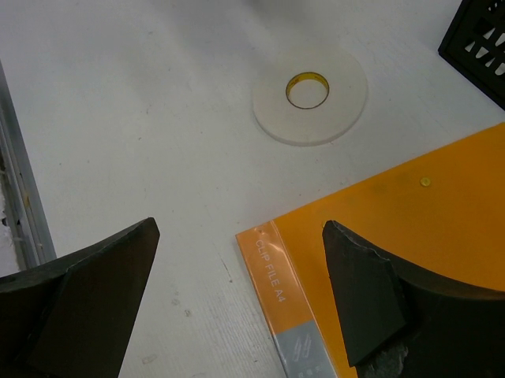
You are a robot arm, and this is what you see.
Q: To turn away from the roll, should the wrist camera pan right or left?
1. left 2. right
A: 1.
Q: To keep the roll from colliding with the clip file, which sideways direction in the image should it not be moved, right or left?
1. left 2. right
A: 2.
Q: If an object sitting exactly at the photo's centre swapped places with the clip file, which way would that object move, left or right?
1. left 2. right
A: 2.
